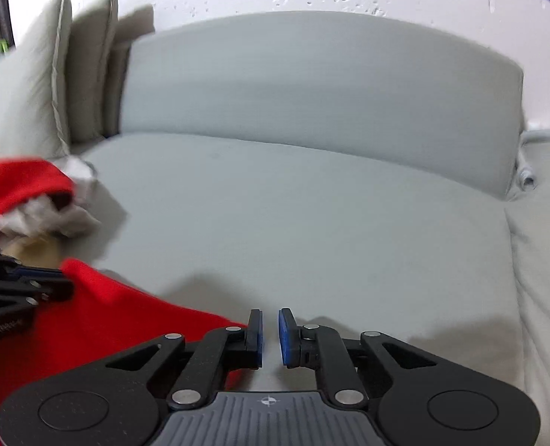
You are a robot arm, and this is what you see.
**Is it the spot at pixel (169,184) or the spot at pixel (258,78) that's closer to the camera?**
the spot at pixel (169,184)

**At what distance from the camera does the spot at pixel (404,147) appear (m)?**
0.398 metres

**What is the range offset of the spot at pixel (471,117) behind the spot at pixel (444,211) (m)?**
0.045 metres

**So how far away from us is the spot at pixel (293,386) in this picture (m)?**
0.154 metres

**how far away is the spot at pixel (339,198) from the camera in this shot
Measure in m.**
0.311 metres

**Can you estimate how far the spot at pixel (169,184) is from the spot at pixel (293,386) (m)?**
0.300 metres

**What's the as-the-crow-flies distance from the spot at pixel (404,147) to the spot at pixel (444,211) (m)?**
0.152 metres

